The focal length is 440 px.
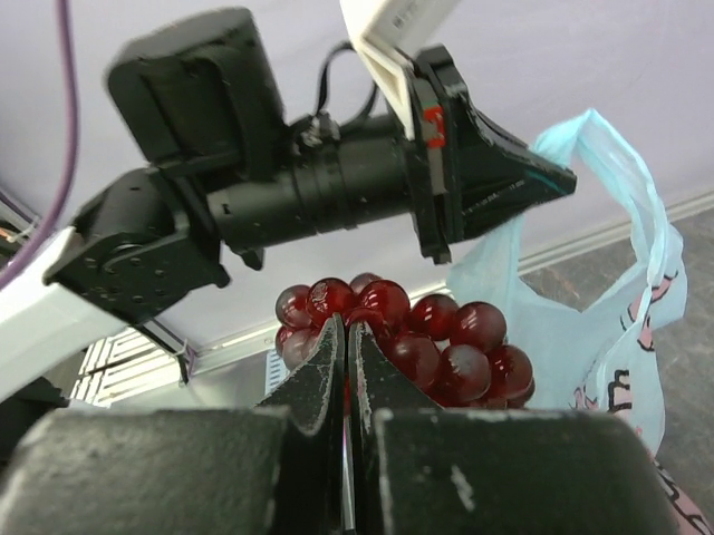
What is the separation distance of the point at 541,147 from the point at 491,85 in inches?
12.34

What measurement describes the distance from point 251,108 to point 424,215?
9.9cm

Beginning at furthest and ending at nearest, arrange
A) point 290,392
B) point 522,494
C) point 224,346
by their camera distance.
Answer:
point 224,346 > point 290,392 > point 522,494

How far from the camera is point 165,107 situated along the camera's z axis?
0.187 metres

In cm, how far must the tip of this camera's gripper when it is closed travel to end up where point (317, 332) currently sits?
2.2

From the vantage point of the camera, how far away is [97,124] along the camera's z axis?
51.5 centimetres

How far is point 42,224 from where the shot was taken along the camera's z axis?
0.253 metres

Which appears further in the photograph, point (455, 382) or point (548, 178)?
point (548, 178)

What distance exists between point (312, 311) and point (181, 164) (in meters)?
0.099

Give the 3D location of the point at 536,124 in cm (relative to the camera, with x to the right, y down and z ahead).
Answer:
(23.7, -18.9, 56.8)

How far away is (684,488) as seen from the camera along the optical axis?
417 millimetres

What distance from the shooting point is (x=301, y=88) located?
50.5cm

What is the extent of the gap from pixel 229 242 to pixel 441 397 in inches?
5.53

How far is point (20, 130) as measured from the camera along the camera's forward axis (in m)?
0.512

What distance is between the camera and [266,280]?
71.5cm

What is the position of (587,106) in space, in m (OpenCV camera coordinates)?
(0.299, -0.209, 0.557)

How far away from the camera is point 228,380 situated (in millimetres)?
743

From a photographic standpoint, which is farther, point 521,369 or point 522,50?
point 522,50

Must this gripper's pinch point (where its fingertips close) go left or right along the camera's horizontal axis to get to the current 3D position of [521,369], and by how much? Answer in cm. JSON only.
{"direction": "right", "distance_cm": 6.7}

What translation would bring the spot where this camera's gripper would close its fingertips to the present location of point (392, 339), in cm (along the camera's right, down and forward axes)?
(1.6, 0.5, 1.1)

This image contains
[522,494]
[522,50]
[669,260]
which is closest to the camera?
[522,494]

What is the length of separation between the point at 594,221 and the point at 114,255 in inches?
27.60

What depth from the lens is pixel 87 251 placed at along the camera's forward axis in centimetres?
21.7

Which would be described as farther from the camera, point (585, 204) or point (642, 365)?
point (585, 204)

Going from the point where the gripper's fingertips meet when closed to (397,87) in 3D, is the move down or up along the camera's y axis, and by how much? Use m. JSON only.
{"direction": "up", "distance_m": 0.098}

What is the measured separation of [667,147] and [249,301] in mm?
679

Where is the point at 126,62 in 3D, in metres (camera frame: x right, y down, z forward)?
(-0.092, -0.083, 0.174)
